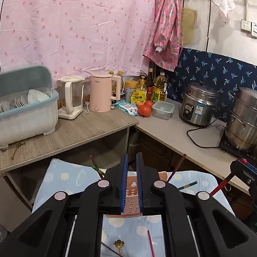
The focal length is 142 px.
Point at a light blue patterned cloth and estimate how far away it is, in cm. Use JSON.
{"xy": [62, 177], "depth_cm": 46.6}
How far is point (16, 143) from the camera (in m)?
0.496
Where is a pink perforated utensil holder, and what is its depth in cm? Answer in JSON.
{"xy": [131, 198], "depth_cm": 31.7}
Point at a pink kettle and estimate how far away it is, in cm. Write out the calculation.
Pixel: (101, 94)
Endpoints: (90, 92), (120, 92)
Apparent size = 120 - 90 = 30 px
Physical size ≈ 18.9 cm
Depth = focal length × physical size / apparent size = 142 × 18.9 / 30 = 89.5 cm
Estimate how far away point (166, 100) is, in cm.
134.0
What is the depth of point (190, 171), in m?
0.562
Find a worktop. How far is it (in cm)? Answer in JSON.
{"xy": [85, 131], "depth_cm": 68.1}
